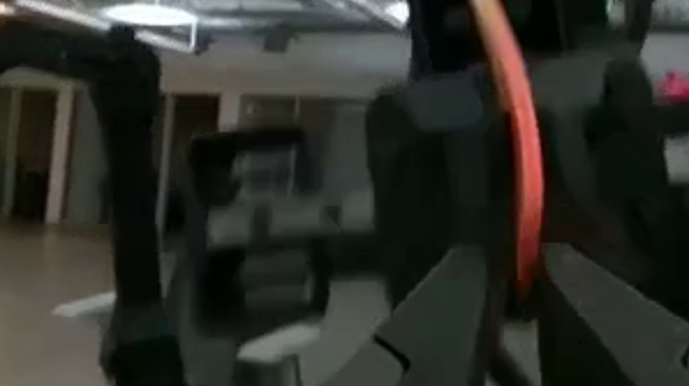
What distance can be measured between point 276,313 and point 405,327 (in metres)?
0.15

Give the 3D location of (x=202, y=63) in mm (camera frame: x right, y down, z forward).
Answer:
(-992, -929, 5417)

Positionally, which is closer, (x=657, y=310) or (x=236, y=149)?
(x=657, y=310)

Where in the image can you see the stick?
(523, 114)

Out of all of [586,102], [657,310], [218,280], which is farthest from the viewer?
[218,280]

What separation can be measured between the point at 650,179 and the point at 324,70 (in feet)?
16.97

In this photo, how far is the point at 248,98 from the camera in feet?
17.59

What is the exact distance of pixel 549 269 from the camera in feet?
0.31

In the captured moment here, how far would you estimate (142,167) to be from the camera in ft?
2.10

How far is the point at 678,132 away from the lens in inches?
8.00

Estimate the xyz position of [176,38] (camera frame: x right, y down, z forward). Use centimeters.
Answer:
(-117.6, -111.2, 543.4)

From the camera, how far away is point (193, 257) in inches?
8.66

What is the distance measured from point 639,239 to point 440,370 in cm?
13.3

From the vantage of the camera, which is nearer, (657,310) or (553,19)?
(657,310)

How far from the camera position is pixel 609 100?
183 mm

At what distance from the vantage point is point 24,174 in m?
5.75

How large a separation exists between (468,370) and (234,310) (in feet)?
0.53

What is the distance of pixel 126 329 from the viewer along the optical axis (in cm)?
66.1
